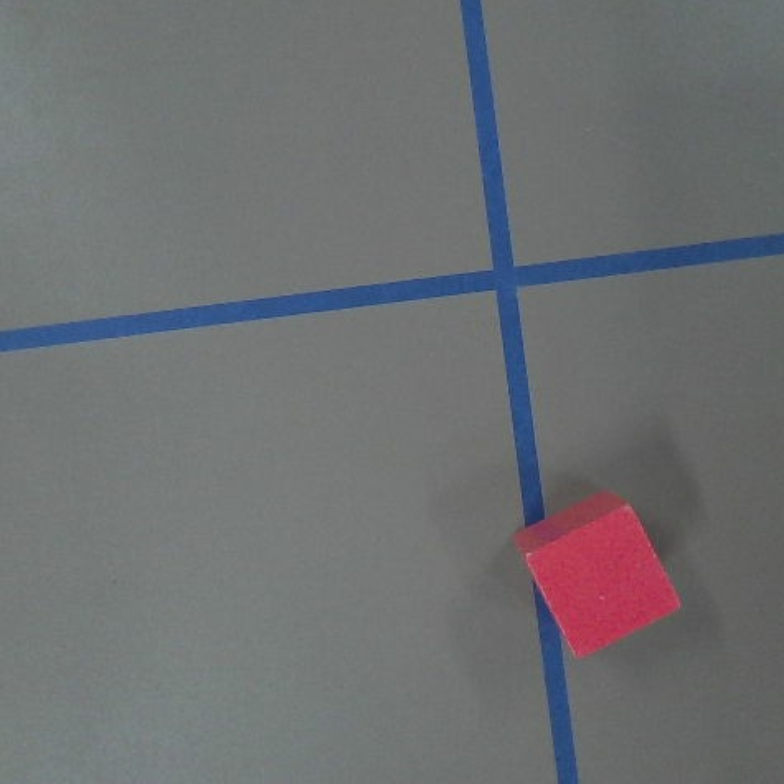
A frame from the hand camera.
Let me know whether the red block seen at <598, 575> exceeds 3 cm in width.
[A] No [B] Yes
[B]
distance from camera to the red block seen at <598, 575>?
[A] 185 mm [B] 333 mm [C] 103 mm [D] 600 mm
[B]
